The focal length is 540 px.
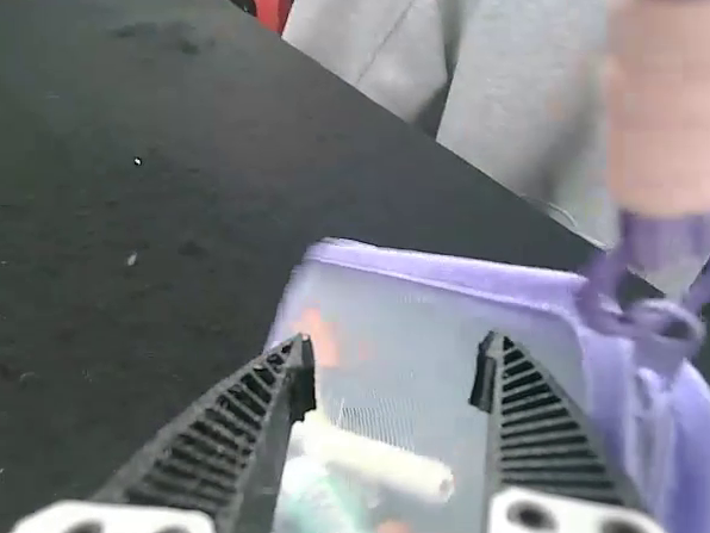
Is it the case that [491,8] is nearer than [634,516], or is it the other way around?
[634,516]

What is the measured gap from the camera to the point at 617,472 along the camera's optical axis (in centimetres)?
8.6

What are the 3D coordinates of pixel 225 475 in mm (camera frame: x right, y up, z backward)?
(-21, -35, -90)

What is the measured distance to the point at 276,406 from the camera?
0.111 m

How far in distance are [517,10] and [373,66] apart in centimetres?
19.0

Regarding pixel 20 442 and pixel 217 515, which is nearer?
pixel 217 515

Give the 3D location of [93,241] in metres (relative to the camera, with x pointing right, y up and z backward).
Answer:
(-0.179, 0.017, -0.368)

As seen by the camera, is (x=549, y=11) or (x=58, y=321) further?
(x=549, y=11)

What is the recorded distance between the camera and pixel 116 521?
0.074 metres

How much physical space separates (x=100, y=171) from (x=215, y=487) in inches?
15.27

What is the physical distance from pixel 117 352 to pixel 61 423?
48mm

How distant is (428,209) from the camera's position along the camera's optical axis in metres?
0.458

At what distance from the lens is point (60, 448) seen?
274 millimetres

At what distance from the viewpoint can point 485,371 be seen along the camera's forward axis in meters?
0.123

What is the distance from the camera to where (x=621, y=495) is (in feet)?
0.262

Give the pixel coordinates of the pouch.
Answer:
(371, 298)

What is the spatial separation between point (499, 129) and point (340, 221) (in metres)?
0.297

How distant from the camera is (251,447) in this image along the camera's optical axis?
0.097 meters
